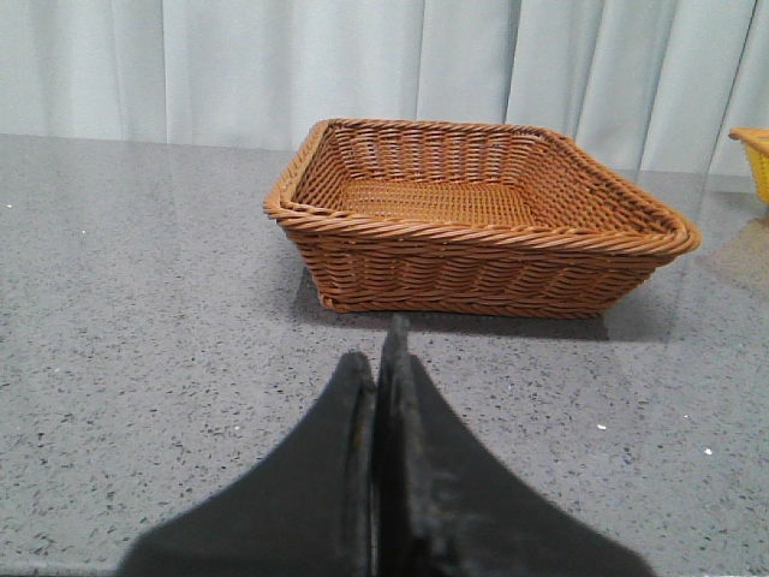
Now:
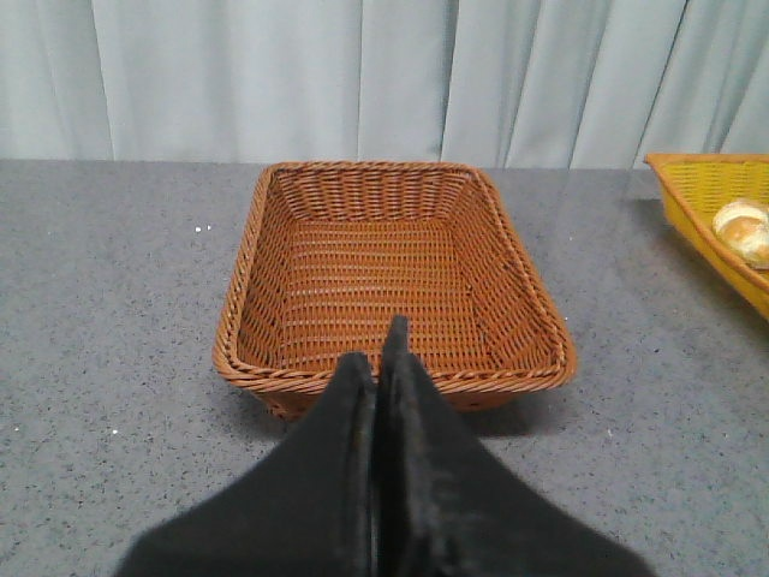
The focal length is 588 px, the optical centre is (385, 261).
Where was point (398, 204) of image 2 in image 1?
[460, 168]
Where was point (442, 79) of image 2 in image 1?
[504, 67]
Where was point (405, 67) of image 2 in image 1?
[466, 53]
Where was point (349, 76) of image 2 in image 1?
[408, 60]
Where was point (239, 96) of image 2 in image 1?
[297, 81]
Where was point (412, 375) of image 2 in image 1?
on the gripper
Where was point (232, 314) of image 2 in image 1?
[285, 186]
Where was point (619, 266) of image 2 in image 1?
[714, 229]
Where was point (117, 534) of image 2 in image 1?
[129, 386]
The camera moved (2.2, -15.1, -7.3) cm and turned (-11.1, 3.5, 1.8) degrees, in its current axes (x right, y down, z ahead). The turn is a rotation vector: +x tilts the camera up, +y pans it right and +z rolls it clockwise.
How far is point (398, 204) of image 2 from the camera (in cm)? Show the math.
Match in image 1: (460, 168)
Lens distortion: small
Without the rotation = (460, 168) rotated by (11.1, -3.5, -1.8) degrees = (422, 45)
Parallax in y = 45 - 204 = -159 px
Pixels from centre = 45 - 261 = -216 px
Depth = (focal length * move down - pixels from centre * move ahead) / parallax = (588 * (-15.1) - (-216) * (-7.3)) / (-159) = (-8878.8 - 1576.8) / (-159) = -10455.6 / (-159) = 65.8 cm
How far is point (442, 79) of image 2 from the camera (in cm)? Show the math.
Match in image 1: (504, 67)
Lens distortion: small
Without the rotation = (504, 67) rotated by (11.1, -3.5, -1.8) degrees = (467, -70)
Parallax in y = -70 - 79 = -149 px
Pixels from centre = -70 - 261 = -331 px
Depth = (focal length * move down - pixels from centre * move ahead) / parallax = (588 * (-15.1) - (-331) * (-7.3)) / (-149) = (-8878.8 - 2416.3) / (-149) = -11295.1 / (-149) = 75.8 cm
